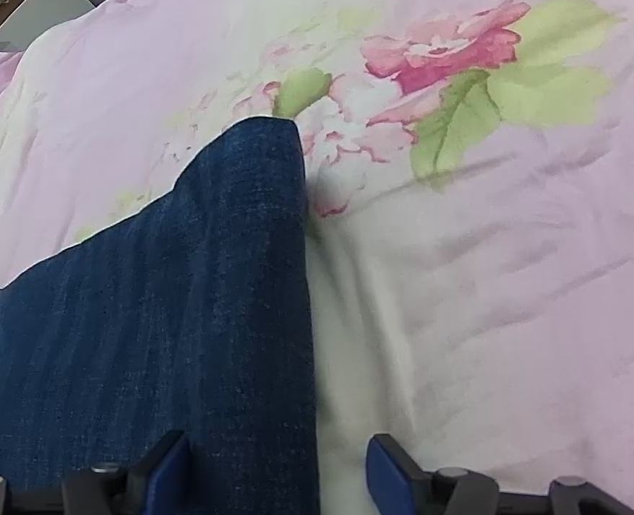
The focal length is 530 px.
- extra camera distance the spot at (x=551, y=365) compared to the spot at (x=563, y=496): 4.4 cm
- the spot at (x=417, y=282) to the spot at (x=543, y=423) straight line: 5.8 cm
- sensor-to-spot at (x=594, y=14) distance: 18.3 cm
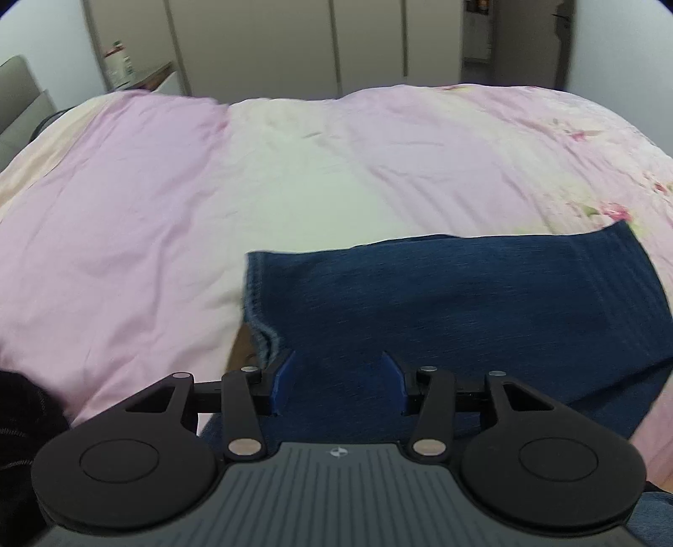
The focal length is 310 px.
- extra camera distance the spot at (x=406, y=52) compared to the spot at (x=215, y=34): 30.4 cm
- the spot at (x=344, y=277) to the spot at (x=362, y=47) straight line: 173.9 cm
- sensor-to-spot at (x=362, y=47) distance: 141.0 cm
